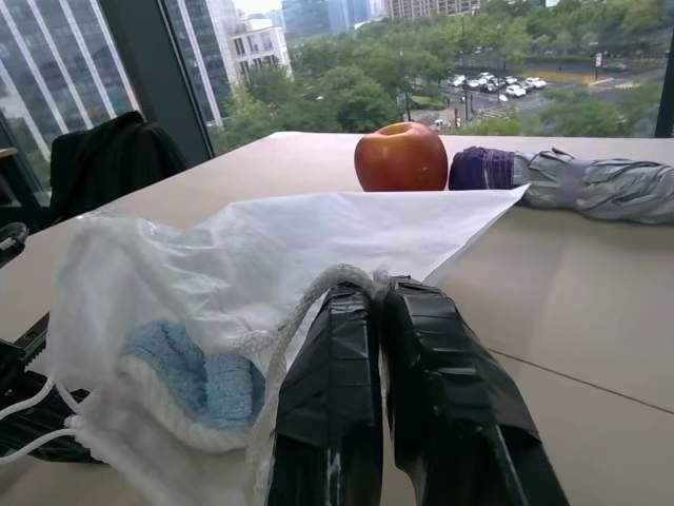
<question>Please compute the straight-line distance between the towel located at (200,385) and the spot at pixel (260,224).</question>
<answer>My estimate is 0.089 m.</answer>
<question>Which is further into the scene, the spot at pixel (130,392) or the spot at pixel (429,348)?</question>
<answer>The spot at pixel (130,392), by depth.</answer>
<question>The spot at pixel (488,217) is it farther from camera than the spot at pixel (126,168)? (yes/no)</question>
<answer>No</answer>
